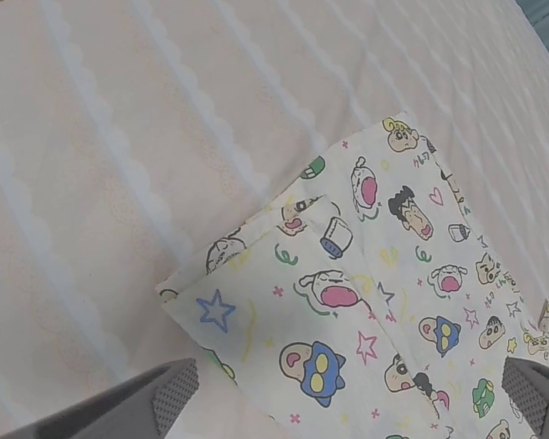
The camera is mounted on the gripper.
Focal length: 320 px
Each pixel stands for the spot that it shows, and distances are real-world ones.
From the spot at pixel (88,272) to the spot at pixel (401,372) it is 0.26 m.
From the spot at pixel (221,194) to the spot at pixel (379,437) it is 0.24 m.
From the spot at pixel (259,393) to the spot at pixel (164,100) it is 0.23 m.
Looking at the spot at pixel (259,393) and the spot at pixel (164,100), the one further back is the spot at pixel (164,100).
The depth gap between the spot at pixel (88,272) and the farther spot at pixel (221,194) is 0.05 m.
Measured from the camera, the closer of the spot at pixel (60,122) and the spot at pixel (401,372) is the spot at pixel (60,122).
